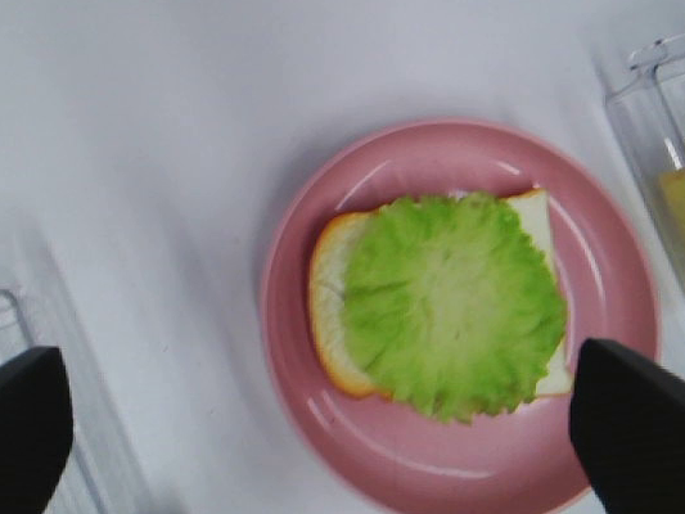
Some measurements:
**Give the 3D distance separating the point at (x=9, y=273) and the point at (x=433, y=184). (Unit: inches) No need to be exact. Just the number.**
9

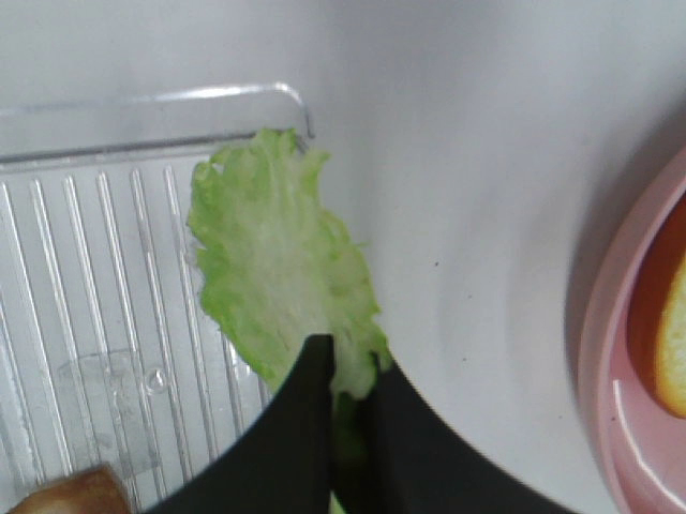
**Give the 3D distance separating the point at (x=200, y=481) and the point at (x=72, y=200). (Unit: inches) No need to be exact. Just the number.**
6

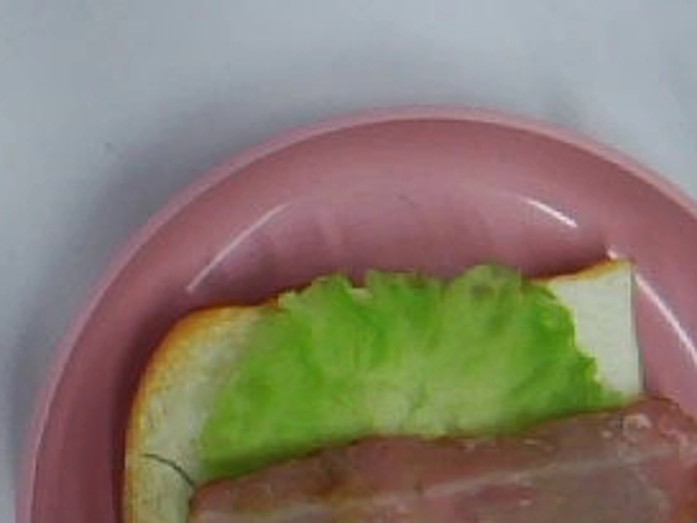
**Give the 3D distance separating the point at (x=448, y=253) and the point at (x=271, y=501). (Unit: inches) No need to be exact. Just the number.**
3

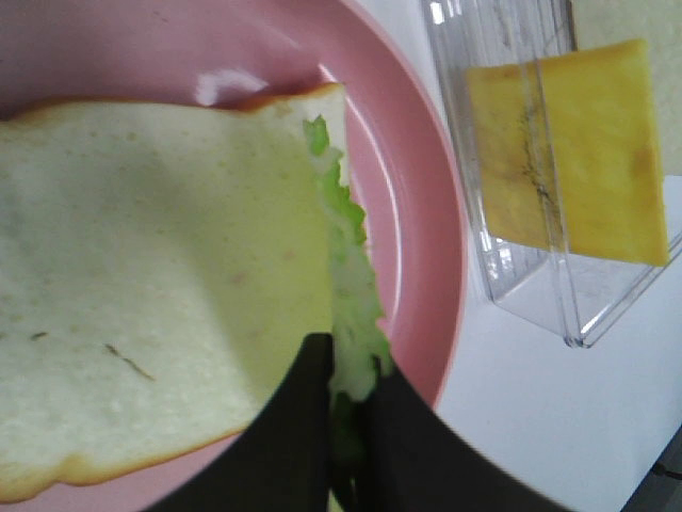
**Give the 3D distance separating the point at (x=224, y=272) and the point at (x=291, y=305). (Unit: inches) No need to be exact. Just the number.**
1

